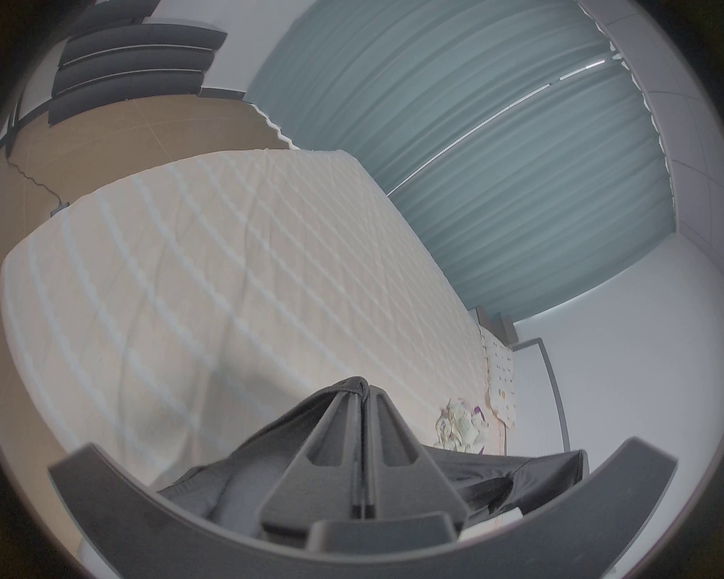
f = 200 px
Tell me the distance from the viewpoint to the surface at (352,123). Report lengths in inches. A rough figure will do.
about 46 in
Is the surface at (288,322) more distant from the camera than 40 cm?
no
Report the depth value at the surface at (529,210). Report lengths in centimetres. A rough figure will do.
about 109 cm
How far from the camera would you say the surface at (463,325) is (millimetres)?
about 1132 mm
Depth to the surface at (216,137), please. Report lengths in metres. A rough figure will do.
about 0.88 m
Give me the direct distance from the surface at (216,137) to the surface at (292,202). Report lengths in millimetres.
about 1133 mm
